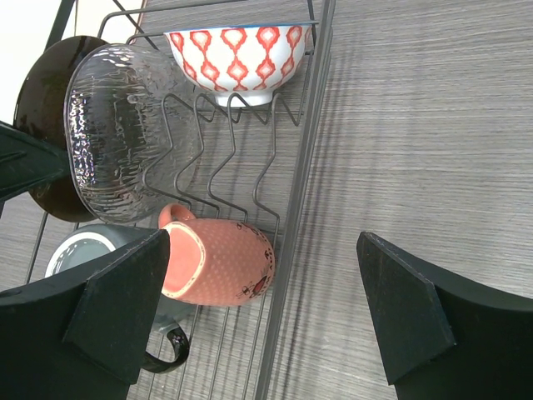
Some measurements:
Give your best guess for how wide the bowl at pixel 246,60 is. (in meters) The physical width of the bowl at pixel 246,60 comes out to 0.050 m.
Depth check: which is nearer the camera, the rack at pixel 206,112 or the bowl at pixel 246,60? Of the rack at pixel 206,112 and the bowl at pixel 246,60, the camera is closer to the bowl.
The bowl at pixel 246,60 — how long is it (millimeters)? Measured along its longest side, the bowl at pixel 246,60 is about 91 mm.
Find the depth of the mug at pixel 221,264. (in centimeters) Along the camera's viewing axis, the mug at pixel 221,264 is 20.4 cm out.
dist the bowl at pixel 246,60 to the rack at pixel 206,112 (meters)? Going straight from the bowl at pixel 246,60 to the rack at pixel 206,112 covers 0.139 m.
